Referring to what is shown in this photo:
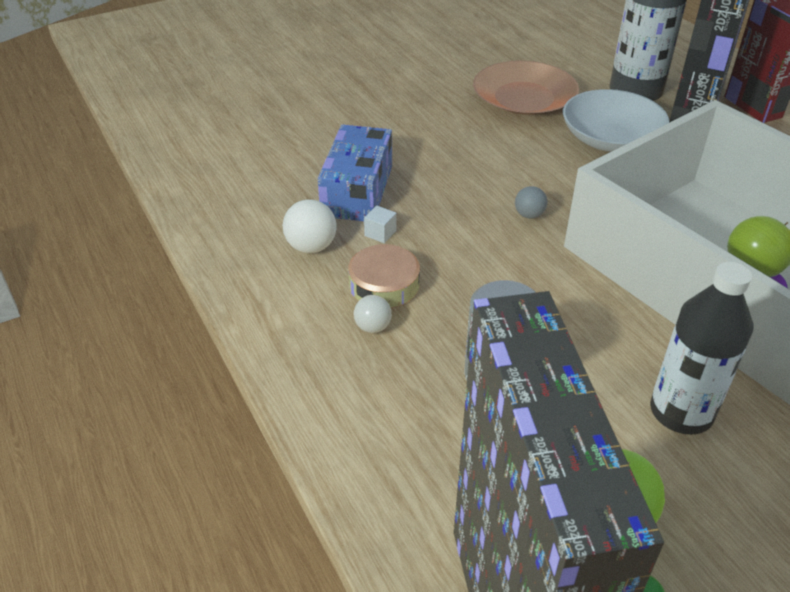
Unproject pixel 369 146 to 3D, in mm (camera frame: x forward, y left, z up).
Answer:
(1101, 34, 202)

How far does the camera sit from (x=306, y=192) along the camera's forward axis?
3.714 feet

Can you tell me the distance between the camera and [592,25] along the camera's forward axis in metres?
1.511

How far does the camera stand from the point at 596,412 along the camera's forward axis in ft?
1.559

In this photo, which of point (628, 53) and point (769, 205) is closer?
point (769, 205)

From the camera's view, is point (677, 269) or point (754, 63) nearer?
point (677, 269)

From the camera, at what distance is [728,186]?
110.5 centimetres

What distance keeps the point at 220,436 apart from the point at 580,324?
2.958 ft

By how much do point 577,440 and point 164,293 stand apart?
1589 millimetres

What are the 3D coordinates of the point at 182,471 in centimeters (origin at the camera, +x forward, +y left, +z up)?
(154.9, 40.4, -33.4)

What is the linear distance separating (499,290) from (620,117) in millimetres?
565

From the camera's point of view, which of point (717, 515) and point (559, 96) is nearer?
point (717, 515)

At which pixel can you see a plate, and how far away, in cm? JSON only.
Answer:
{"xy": [525, 86], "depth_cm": 133.7}

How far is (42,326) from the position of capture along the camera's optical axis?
72.07 inches

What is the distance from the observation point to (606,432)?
1.523 feet

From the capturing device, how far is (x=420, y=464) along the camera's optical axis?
80.4 centimetres

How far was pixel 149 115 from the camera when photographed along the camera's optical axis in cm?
128.2

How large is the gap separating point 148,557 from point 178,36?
0.930 meters
